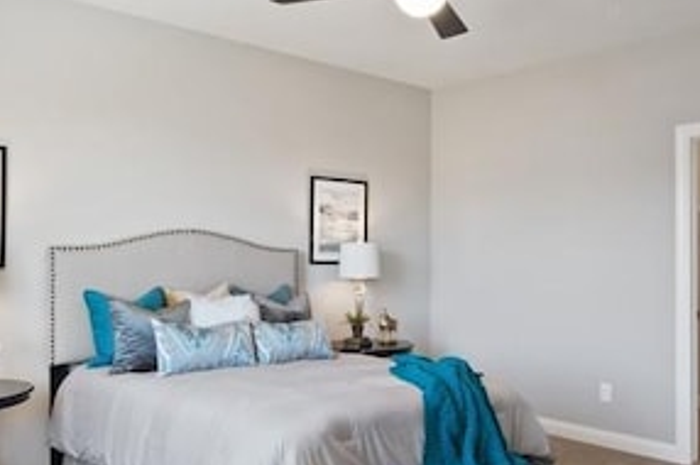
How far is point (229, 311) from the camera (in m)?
4.207
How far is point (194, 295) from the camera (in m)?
4.504
